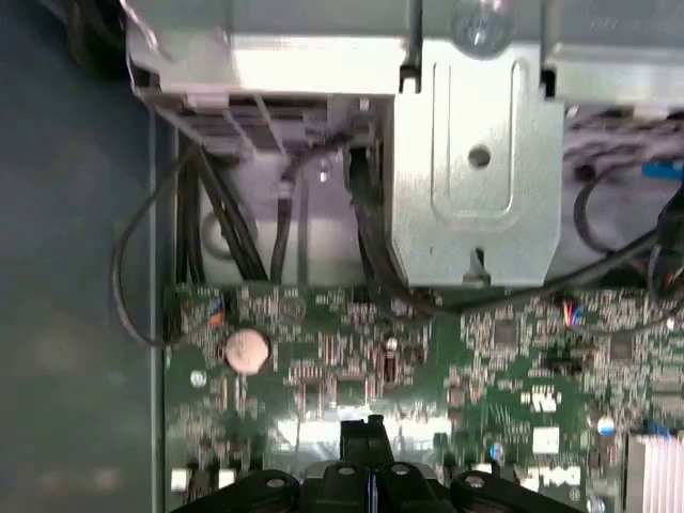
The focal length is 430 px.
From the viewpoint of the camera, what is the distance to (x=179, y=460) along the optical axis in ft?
0.659

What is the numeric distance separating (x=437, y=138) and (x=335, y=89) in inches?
1.25

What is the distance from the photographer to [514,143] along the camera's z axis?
0.118 metres

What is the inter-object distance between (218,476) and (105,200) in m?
0.129

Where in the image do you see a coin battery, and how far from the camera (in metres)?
[248,351], 0.194 metres

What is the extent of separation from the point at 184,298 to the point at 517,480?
6.89 inches

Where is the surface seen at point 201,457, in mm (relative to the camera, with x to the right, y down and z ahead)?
(-66, 94, 201)

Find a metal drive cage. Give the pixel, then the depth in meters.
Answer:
(476, 170), 0.118 meters

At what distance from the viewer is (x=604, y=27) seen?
0.117 meters

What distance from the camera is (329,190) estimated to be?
0.697 ft

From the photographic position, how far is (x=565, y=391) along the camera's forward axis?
0.675 feet

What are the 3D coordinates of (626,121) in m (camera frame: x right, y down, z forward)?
(0.096, -0.047, 0.140)

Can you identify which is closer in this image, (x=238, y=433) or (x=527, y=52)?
(x=527, y=52)

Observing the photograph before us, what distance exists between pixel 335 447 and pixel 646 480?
0.148 metres

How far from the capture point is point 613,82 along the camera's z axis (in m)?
0.120

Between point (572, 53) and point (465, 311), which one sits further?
point (465, 311)

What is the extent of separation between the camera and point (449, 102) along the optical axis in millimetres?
118

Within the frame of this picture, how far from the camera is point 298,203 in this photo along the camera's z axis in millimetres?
213

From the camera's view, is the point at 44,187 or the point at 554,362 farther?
the point at 554,362
